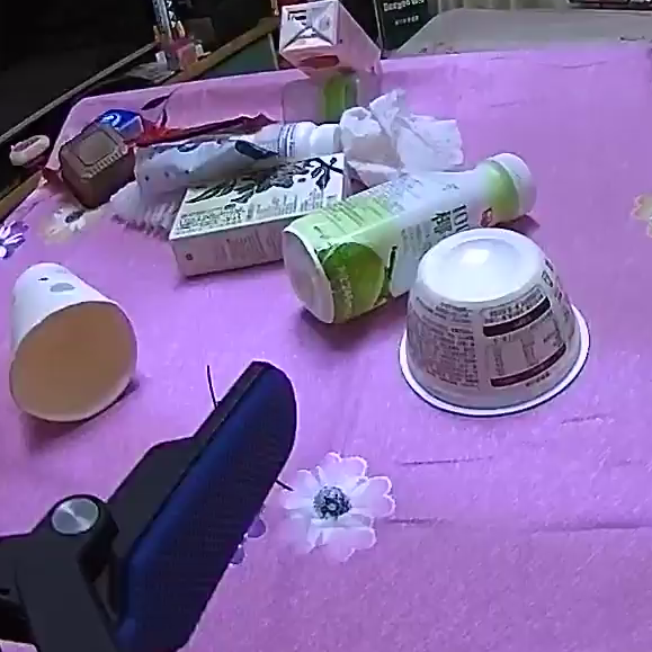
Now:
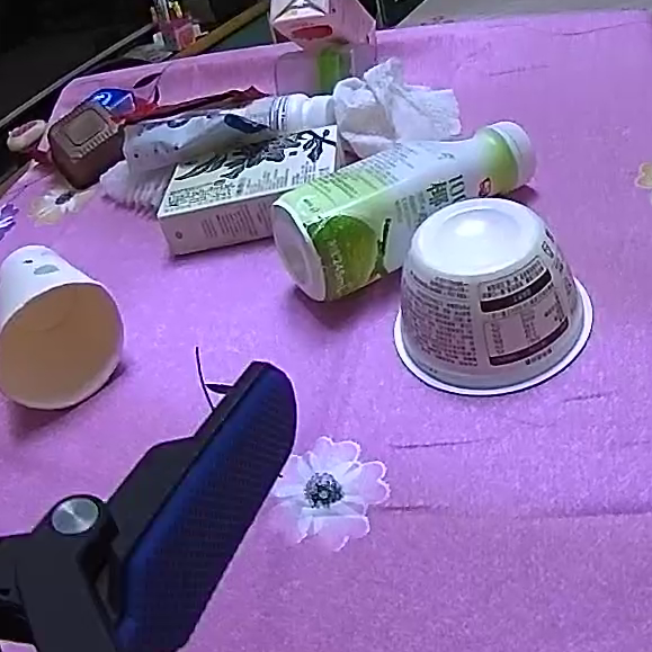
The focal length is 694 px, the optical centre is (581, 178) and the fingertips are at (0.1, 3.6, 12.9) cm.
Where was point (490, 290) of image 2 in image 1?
[491, 315]
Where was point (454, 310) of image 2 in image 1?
[458, 334]
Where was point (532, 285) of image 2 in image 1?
[532, 312]
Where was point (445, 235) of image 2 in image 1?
[450, 263]
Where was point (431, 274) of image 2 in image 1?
[436, 300]
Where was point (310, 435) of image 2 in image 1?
[318, 450]
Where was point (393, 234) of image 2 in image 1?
[399, 261]
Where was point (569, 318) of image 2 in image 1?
[567, 343]
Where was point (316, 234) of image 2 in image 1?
[326, 260]
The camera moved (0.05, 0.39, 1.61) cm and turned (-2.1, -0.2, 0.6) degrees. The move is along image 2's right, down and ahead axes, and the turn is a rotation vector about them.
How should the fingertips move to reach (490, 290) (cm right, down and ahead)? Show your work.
Same point in image 1: (491, 315)
Lens distortion: small
Corrected for the turn = (491, 315) rotated by (2.1, 0.2, -0.6) degrees = (495, 290)
Disparity in x = 495 - 490 = 5 px, too small to triangulate
Estimated depth ≈ 27.2 cm
Right of the camera = (x - centre x) × depth / focal length = (490 - 581) × 27.2 / 694 = -3.6 cm
Down from the camera = (y - centre y) × depth / focal length = (290 - 178) × 27.2 / 694 = 4.4 cm
From the fingertips = (right, down, depth) - fingertips = (-3.6, 4.4, 27.2) - (0.1, 3.6, 12.9) = (-3.7, 0.8, 14.3) cm
Would the fingertips close on that exact spot? no
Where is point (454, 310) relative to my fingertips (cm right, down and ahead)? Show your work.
Same point in image 1: (458, 334)
Lens distortion: small
Corrected for the turn = (458, 334) rotated by (2.1, 0.2, -0.6) degrees = (463, 309)
Disparity in x = 463 - 454 = 9 px, too small to triangulate
Estimated depth ≈ 27.3 cm
Right of the camera = (x - centre x) × depth / focal length = (454 - 581) × 27.3 / 694 = -5.0 cm
Down from the camera = (y - centre y) × depth / focal length = (310 - 178) × 27.3 / 694 = 5.2 cm
From the fingertips = (right, down, depth) - fingertips = (-5.0, 5.2, 27.3) - (0.1, 3.6, 12.9) = (-5.1, 1.6, 14.4) cm
Would the fingertips close on that exact spot? no
